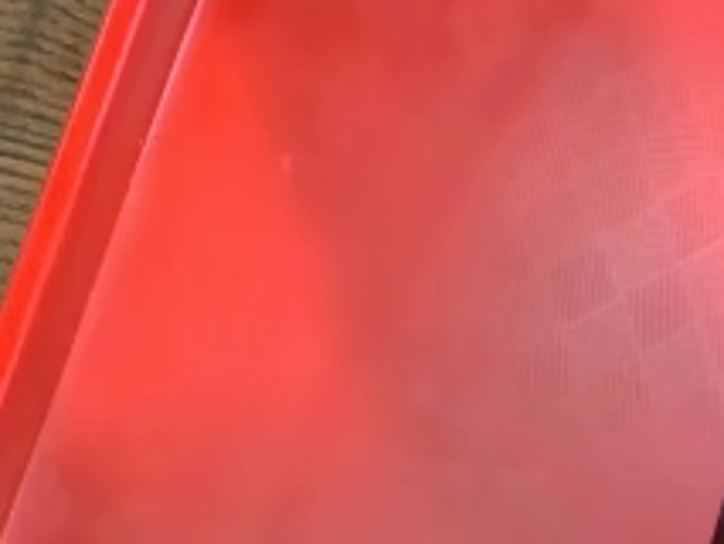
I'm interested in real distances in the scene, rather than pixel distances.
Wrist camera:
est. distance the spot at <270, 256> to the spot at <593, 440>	75 millimetres
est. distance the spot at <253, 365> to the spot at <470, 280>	41 millimetres
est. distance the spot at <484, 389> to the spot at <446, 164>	42 millimetres
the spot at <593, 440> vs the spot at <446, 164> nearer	the spot at <446, 164>
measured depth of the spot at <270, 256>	181 millimetres
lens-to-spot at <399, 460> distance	202 millimetres
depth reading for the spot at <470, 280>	196 millimetres
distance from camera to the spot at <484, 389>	204 millimetres
